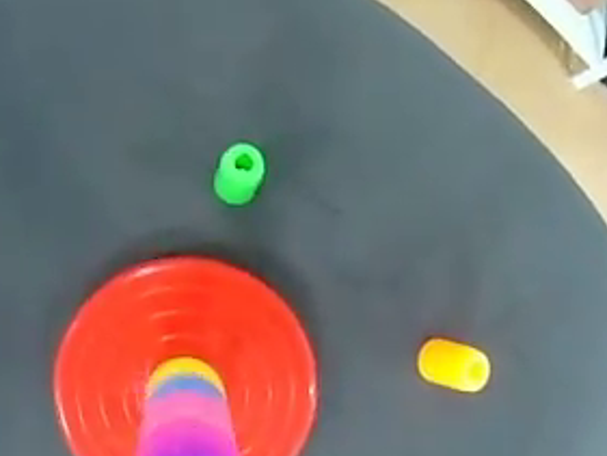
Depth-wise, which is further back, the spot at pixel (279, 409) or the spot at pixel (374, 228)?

the spot at pixel (374, 228)

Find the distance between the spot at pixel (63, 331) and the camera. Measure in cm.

26.4 centimeters

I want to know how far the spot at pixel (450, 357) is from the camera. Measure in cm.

29.6 centimeters

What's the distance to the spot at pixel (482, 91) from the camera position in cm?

37.4 centimeters

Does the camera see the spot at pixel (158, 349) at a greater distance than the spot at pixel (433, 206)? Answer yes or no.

no

